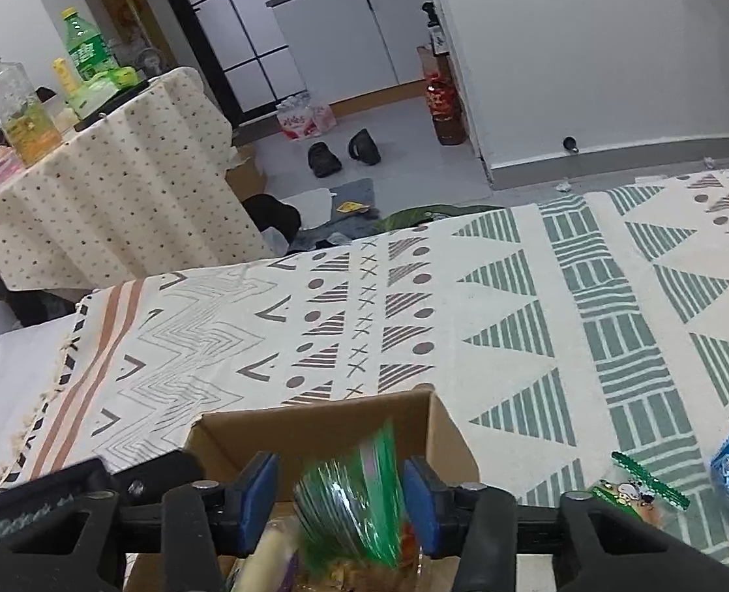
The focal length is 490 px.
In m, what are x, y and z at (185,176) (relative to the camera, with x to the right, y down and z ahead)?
(-0.314, -0.219, 0.809)

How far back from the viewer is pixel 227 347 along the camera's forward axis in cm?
51.6

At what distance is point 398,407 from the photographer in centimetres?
24.1

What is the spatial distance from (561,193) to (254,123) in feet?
7.823

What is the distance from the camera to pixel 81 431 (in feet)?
1.591

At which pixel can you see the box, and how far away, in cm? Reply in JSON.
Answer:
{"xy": [325, 433], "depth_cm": 26.3}

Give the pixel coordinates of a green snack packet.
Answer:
(358, 504)

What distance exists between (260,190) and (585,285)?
5.942ft

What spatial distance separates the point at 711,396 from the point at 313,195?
1.704m

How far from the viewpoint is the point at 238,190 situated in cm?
197.5

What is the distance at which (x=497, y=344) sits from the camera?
1.277 feet

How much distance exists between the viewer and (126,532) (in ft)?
0.251

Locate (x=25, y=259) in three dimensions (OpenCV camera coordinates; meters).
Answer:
(-0.588, -0.080, 0.702)

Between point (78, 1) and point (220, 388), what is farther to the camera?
point (78, 1)

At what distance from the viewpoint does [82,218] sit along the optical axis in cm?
71.9

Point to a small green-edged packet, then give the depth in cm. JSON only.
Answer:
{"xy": [637, 491], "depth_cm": 23.4}

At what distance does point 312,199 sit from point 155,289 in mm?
1227

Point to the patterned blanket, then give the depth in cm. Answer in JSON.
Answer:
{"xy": [619, 309], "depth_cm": 37.2}

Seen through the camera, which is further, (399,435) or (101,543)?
(399,435)

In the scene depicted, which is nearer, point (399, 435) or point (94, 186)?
point (399, 435)

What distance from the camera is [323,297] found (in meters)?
0.529
